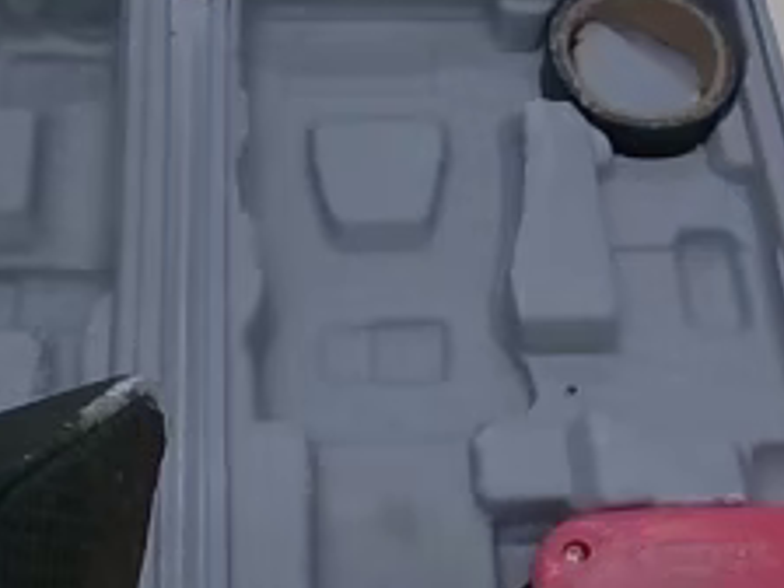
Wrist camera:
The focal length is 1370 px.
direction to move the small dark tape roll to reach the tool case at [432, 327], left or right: left
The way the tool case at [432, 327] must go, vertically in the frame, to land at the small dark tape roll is up.
